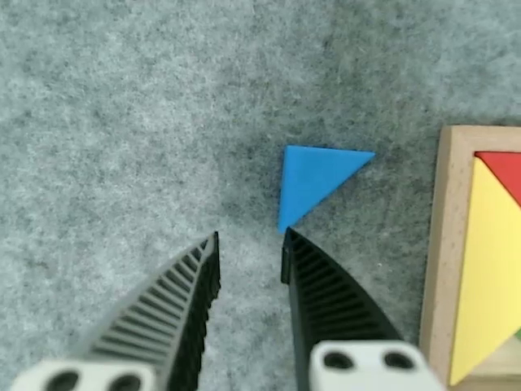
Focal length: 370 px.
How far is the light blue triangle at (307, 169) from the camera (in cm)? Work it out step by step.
Physical size ≈ 2.3 cm
Edge pixels: (287, 145), (328, 194)
Apparent size = √((328 − 287)² + (194 − 145)²) = 64 px
Depth = focal length × physical size / apparent size = 370 × 2.3 / 64 = 13.3 cm
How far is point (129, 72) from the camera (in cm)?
12.7
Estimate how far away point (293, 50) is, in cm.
13.0
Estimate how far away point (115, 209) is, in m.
0.134
